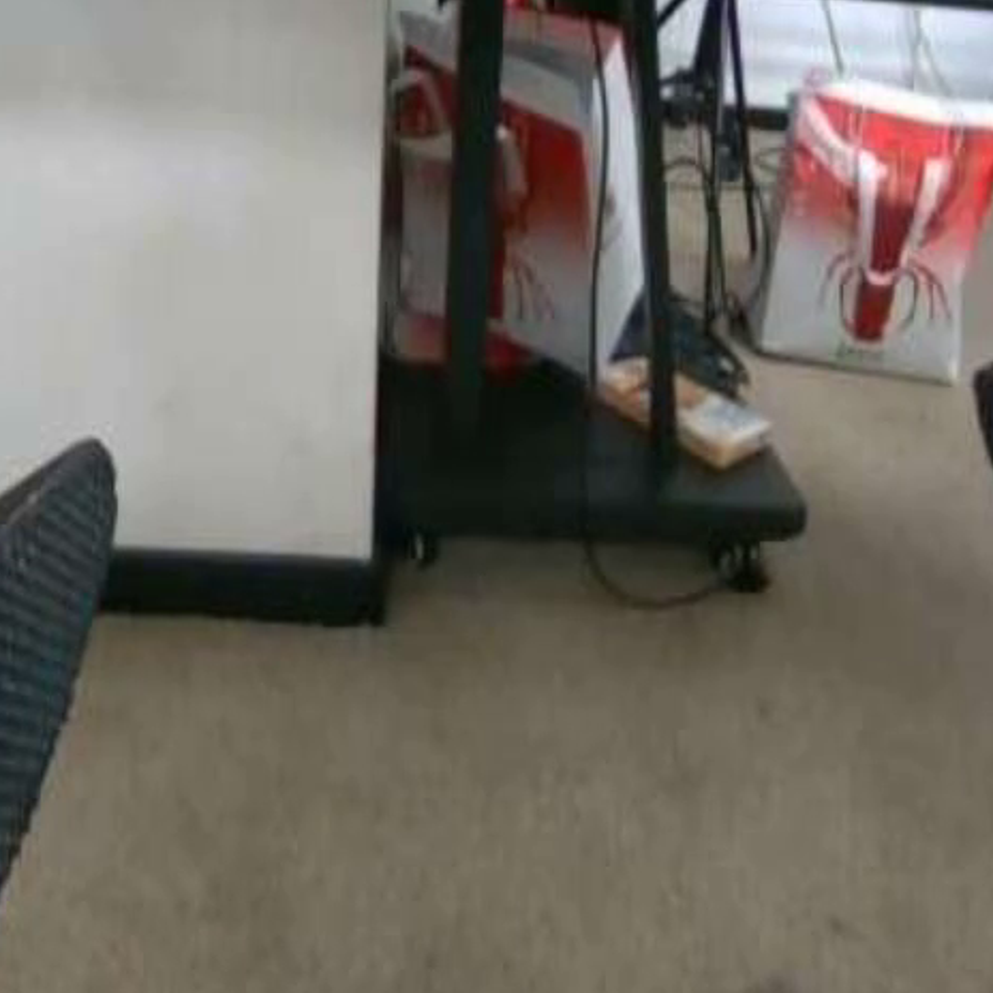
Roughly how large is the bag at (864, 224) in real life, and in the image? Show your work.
Real size ≈ 25.9 cm
Opposite edges: (779, 207), (972, 247)
Size in the image = √((972 − 779)² + (247 − 207)²) = 197 px
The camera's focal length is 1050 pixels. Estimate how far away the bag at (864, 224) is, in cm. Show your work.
Depth = focal length × real size / size in the image = 1050 × 25.9 / 197 = 138.0 cm
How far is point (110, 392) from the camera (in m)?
0.861
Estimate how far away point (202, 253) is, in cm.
83.4
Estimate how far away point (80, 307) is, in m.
0.840
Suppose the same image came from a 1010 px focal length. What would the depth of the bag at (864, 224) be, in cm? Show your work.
Depth = focal length × real size / size in the image = 1010 × 25.9 / 197 = 132.8 cm
